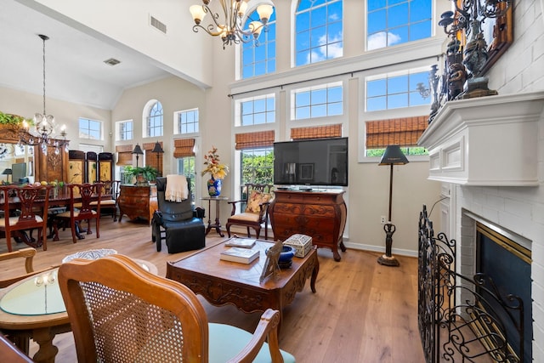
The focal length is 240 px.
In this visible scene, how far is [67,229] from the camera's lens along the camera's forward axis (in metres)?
4.95

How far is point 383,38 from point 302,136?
74.6 inches

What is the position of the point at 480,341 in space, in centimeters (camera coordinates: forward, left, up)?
(160, -142, -109)

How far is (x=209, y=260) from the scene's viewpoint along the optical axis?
2039mm

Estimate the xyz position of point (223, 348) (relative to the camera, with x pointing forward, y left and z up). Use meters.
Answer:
(1.04, 0.22, -0.74)

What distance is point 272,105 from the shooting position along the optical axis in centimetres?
451

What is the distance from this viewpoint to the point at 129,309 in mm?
646

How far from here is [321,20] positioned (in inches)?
160

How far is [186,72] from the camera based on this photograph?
4.39 m

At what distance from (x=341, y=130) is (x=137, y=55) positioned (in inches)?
134

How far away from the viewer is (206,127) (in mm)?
5102

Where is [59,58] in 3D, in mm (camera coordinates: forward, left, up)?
(4988, 4519, 2616)

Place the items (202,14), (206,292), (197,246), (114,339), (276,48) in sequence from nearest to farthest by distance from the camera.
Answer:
(114,339) → (206,292) → (202,14) → (197,246) → (276,48)

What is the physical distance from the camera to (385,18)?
3574 millimetres

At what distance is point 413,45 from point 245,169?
11.1ft

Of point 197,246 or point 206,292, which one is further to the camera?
point 197,246

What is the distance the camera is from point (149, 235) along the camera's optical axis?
14.8ft

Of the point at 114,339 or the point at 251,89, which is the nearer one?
the point at 114,339

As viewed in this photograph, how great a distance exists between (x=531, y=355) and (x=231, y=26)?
11.6 feet

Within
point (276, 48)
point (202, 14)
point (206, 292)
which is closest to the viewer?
point (206, 292)

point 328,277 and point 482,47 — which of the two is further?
point 328,277

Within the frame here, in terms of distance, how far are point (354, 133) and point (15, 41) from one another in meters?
6.35

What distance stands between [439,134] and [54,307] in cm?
239
